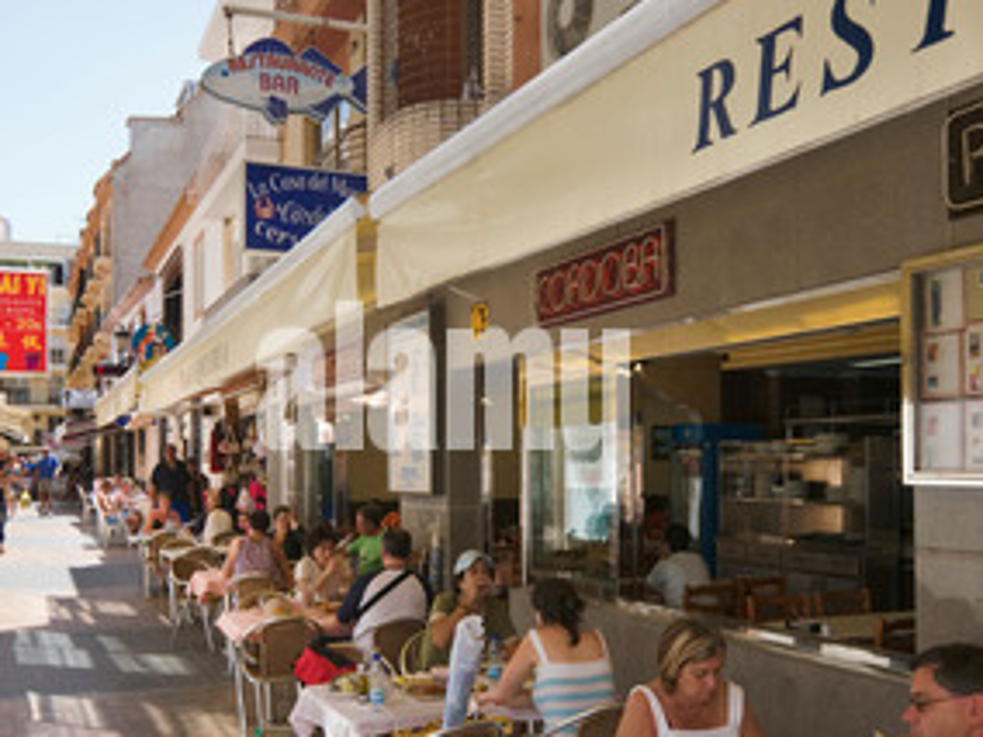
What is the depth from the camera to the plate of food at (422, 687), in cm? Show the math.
Opposite edges: (394, 684), (446, 684)
True span across the line of sight ~ 30.2 cm
Span in pixels = 446 - 394 = 52 px
Focal length ~ 970 px
Distance from the camera = focal length * true span / span in pixels = 970 * 30.2 / 52 = 563.3 cm
